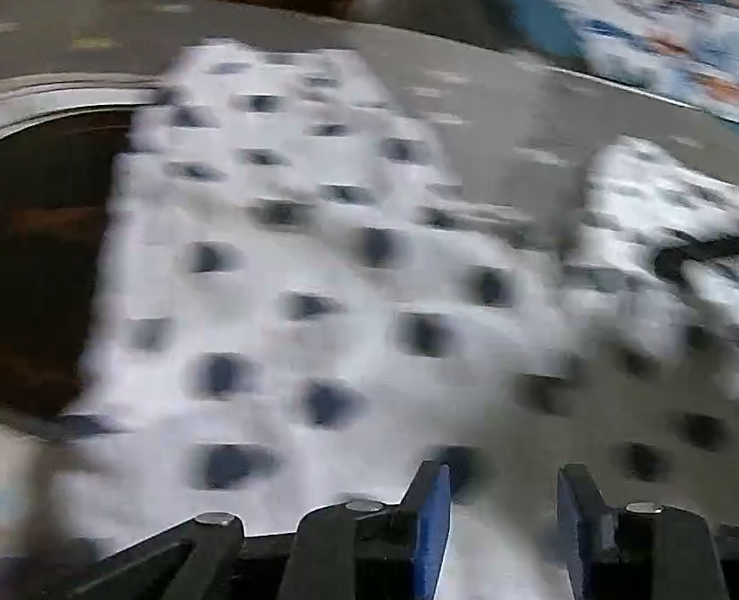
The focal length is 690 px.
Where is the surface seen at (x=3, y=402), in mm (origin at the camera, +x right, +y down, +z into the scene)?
(-124, 33, 203)

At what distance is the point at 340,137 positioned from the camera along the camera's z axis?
400 millimetres

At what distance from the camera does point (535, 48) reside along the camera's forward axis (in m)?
1.407

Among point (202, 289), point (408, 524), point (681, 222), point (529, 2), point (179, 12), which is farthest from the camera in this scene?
point (529, 2)

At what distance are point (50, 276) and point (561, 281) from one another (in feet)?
0.768

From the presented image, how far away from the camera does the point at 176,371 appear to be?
22.9 cm

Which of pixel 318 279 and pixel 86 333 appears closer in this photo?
pixel 86 333

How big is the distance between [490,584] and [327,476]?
5.9cm

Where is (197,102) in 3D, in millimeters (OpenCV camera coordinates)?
(-106, -116, 390)

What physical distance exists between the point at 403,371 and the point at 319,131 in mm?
201

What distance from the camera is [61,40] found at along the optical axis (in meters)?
0.417

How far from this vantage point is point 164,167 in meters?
0.327

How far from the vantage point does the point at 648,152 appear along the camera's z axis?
0.505 meters

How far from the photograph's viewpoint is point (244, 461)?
0.206m

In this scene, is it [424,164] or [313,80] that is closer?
[424,164]

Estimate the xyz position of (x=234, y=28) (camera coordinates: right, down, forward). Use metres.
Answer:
(-0.112, -0.208, 0.498)

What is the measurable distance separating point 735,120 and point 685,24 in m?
0.382

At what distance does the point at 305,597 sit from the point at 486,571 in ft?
0.415

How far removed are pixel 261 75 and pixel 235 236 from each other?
0.173 m

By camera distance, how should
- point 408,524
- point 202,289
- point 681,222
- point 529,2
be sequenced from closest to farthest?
point 408,524 < point 202,289 < point 681,222 < point 529,2

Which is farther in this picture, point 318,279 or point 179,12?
point 179,12

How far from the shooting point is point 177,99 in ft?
1.271

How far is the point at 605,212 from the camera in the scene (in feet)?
1.333
